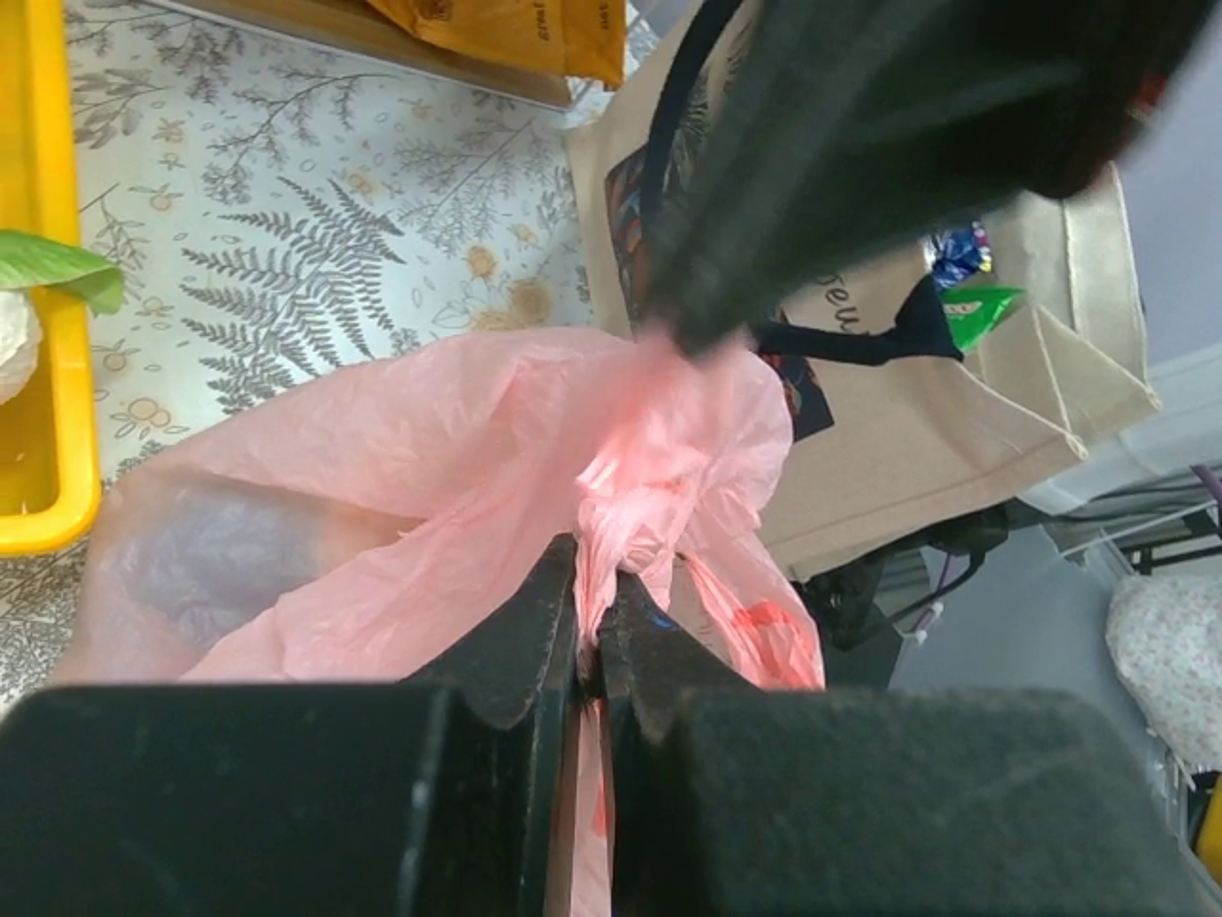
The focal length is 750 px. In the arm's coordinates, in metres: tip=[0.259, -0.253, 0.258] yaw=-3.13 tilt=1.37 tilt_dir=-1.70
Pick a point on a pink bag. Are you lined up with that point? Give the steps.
Pink bag: pixel (333, 533)
Spot straight below the gripper: (288, 698)
Gap right in the image ~ -0.012 m, after correcting for the viewing angle (in raw pixels, the point is right of the landing spot)
Gap up in the image ~ 0.049 m
Image right, in the arm's axes = (cos(yaw), sin(yaw)) = (cos(-3.13), sin(-3.13)) = (-1.000, -0.012)
Image up, in the arm's axes = (-sin(yaw), cos(yaw)) = (0.012, -1.000)
Move = gap right * image right + gap up * image up = -0.012 * (-1.000, -0.012) + 0.049 * (0.012, -1.000) = (0.013, -0.049) m
Target = tip + move = (0.259, -0.253) + (0.013, -0.049) = (0.272, -0.302) m
Distance to move = sqrt(0.013**2 + (-0.049)**2) = 0.051 m
Lined up (within 0.02 m)? 0.051 >= 0.02, so no
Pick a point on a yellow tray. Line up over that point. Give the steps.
Yellow tray: pixel (48, 440)
Spot straight below the gripper: (288, 698)
Gap right in the image ~ -0.109 m
Gap up in the image ~ 0.072 m
Image right, in the arm's axes = (cos(yaw), sin(yaw)) = (cos(-3.13), sin(-3.13)) = (-1.000, -0.012)
Image up, in the arm's axes = (-sin(yaw), cos(yaw)) = (0.012, -1.000)
Move = gap right * image right + gap up * image up = -0.109 * (-1.000, -0.012) + 0.072 * (0.012, -1.000) = (0.110, -0.071) m
Target = tip + move = (0.259, -0.253) + (0.110, -0.071) = (0.369, -0.324) m
Distance to move = sqrt(0.110**2 + (-0.071)**2) = 0.131 m
Lined up to begin with (within 0.02 m)? 0.131 >= 0.02, so no
